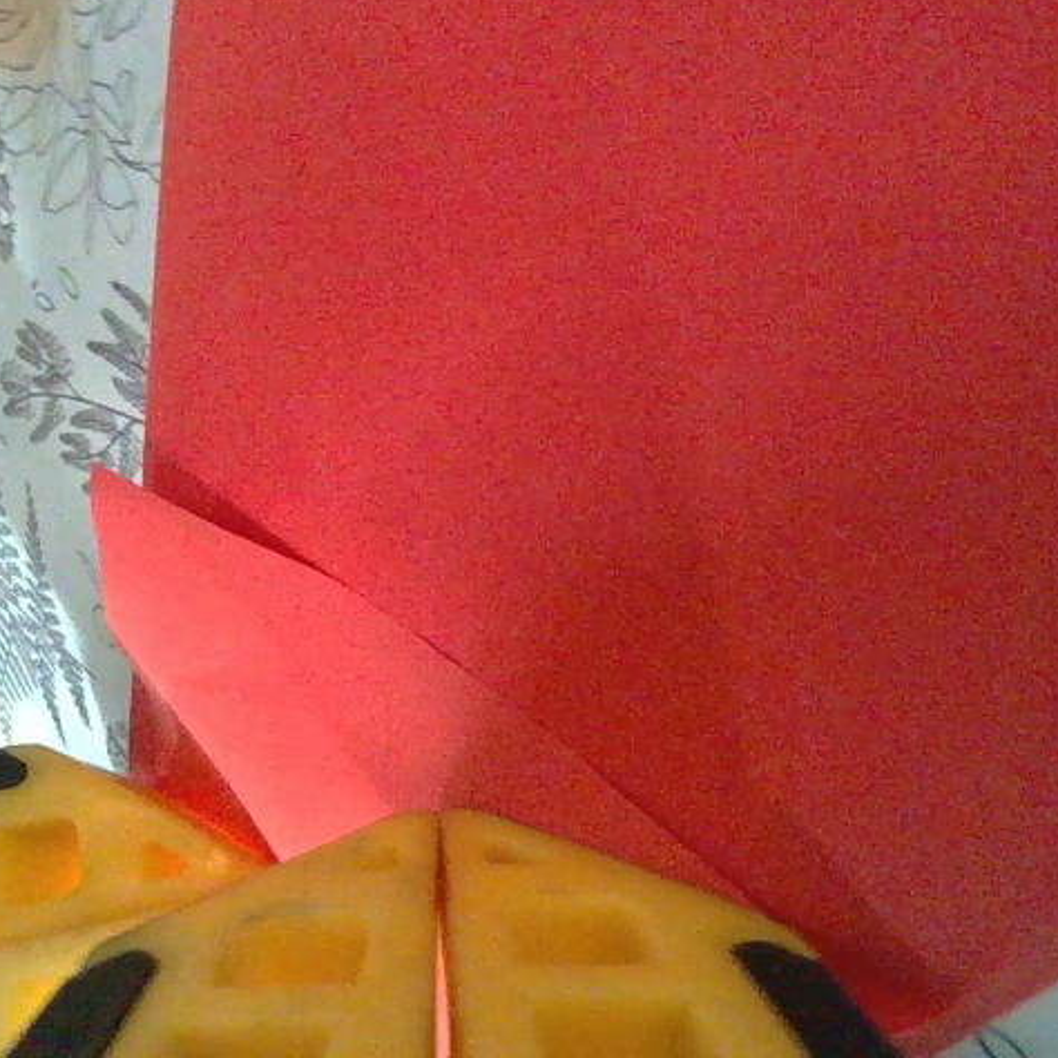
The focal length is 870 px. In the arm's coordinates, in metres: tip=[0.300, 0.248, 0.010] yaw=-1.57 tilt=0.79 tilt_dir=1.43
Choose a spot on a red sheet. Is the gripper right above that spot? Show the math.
Red sheet: at (675, 342)
Spot straight below the gripper: (446, 853)
Gap right in the picture ~ 0.024 m
Gap up in the picture ~ 0.057 m
Picture right, in the arm's axes = (cos(yaw), sin(yaw)) = (cos(-1.57), sin(-1.57)) = (0.001, -1.000)
Picture up, in the arm's axes = (-sin(yaw), cos(yaw)) = (1.000, 0.001)
Move = gap right * picture right + gap up * picture up = 0.024 * (0.001, -1.000) + 0.057 * (1.000, 0.001) = (0.057, -0.024) m
Goal = tip + move = (0.300, 0.248) + (0.057, -0.024) = (0.357, 0.224) m
Length of the move = sqrt(0.057**2 + (-0.024)**2) = 0.062 m
Lined up (within 0.02 m)? 0.062 >= 0.02, so no
